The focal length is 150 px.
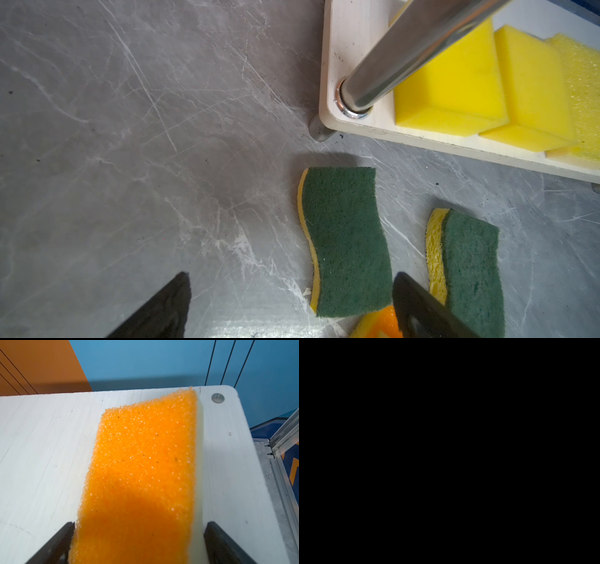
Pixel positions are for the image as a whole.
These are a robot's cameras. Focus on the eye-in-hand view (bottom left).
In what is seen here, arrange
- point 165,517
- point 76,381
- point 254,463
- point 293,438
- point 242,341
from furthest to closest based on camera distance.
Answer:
point 293,438 → point 76,381 → point 242,341 → point 254,463 → point 165,517

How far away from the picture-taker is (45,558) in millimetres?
67

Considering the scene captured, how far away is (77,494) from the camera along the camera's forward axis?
0.124 m

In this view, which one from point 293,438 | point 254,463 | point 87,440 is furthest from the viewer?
point 293,438

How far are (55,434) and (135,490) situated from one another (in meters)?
0.126

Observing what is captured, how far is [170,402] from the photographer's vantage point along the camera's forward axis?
3.64 inches

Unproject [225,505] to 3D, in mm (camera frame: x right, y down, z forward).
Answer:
(52, 34, 110)

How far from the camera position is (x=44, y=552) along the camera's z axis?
7.0cm

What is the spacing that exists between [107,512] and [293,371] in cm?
47.6

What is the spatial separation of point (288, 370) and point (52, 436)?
1.563 feet

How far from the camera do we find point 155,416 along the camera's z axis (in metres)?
0.092

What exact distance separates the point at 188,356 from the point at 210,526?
1.141 ft

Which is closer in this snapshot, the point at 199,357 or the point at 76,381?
the point at 199,357

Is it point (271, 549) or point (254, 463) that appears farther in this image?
point (254, 463)

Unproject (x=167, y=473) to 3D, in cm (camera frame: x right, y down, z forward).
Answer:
(0.9, 1.0, 8.0)

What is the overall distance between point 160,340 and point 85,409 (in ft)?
0.814

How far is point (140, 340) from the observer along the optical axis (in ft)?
1.036

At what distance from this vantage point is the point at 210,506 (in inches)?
4.36

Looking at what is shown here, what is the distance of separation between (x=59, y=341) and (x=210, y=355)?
348mm

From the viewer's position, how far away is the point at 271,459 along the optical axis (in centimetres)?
49.9

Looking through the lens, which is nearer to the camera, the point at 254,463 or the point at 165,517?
the point at 165,517

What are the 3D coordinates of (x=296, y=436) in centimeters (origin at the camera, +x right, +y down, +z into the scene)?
(42.5, -4.5, 46.1)

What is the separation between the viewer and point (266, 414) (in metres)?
0.455
